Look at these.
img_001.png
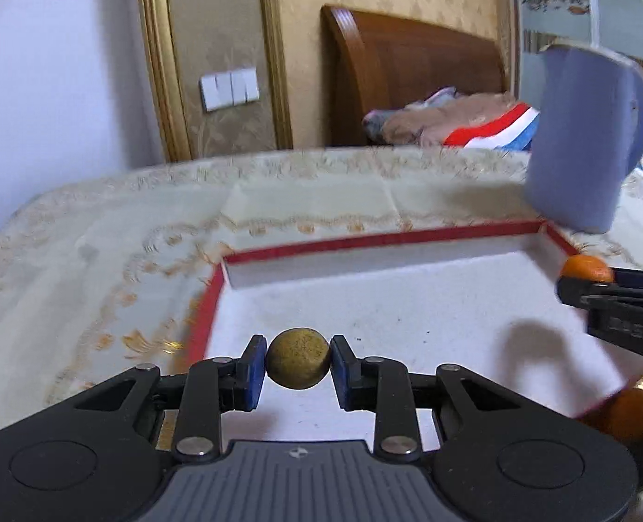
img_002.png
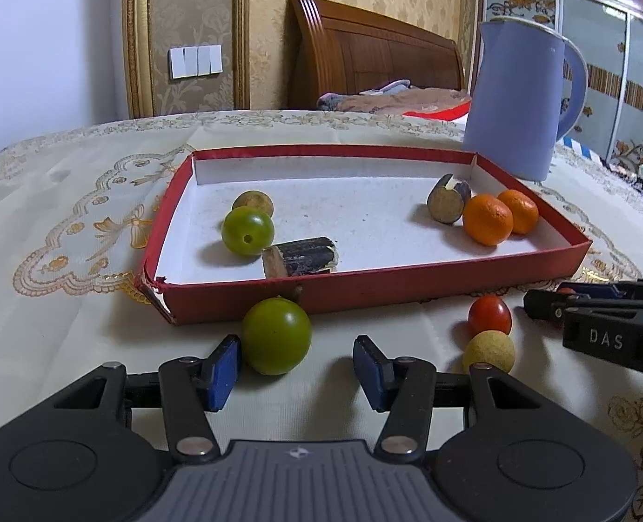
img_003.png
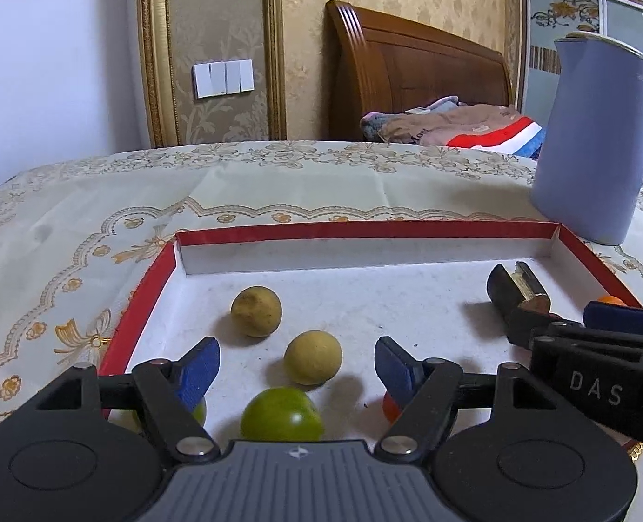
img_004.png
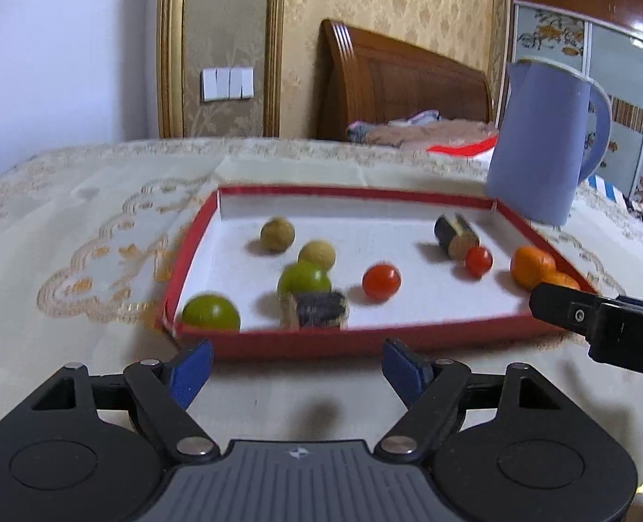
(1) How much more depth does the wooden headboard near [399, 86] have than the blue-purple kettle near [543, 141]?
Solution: 100.7 cm.
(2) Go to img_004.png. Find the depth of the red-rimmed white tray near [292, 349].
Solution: 18.1 cm.
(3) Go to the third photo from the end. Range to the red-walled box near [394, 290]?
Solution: 18.9 cm.
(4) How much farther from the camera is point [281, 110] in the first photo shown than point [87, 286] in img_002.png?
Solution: 79.9 cm.
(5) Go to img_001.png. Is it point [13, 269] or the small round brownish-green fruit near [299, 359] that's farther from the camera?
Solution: Point [13, 269].
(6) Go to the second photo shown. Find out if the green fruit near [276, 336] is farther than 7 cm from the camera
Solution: Yes.
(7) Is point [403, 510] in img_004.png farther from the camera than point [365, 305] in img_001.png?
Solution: No.
